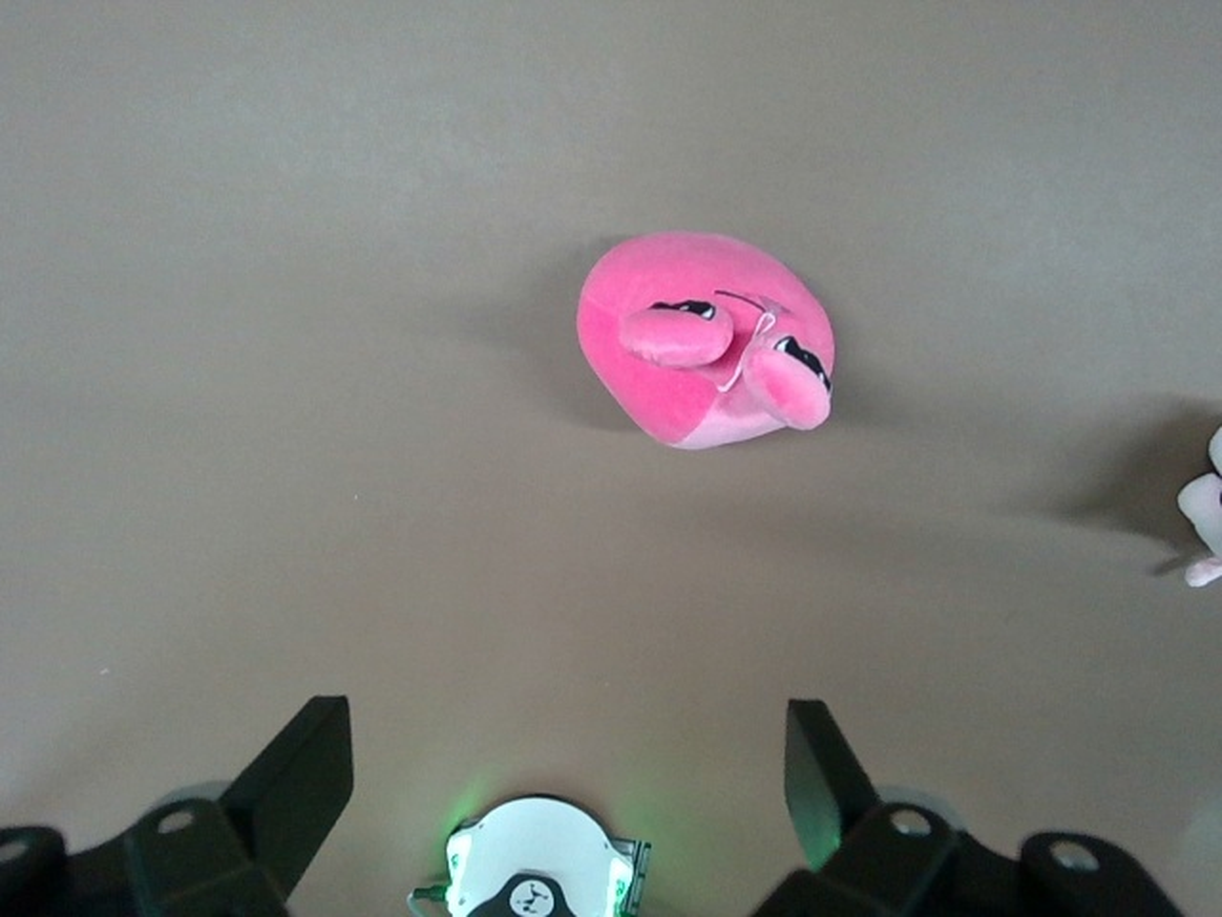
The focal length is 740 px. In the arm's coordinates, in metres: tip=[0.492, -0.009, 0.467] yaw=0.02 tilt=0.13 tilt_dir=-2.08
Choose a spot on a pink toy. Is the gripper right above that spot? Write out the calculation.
Pink toy: pixel (707, 339)
Where the gripper would land: (639, 431)
Gap right in the image ≈ 0.044 m
Gap up in the image ≈ 0.080 m
Image right, in the arm's axes = (cos(yaw), sin(yaw)) = (cos(0.02), sin(0.02)) = (1.000, 0.020)
Image up, in the arm's axes = (-sin(yaw), cos(yaw)) = (-0.020, 1.000)
Move = gap right · image right + gap up · image up = 0.044 · (1.000, 0.020) + 0.080 · (-0.020, 1.000) = (0.042, 0.081) m
Target = tip + move = (0.492, -0.009) + (0.042, 0.081) = (0.534, 0.072) m
Distance to move = √(0.042² + 0.081²) = 0.091 m
Lined up (within 0.02 m)? 0.091 ≥ 0.02, so no
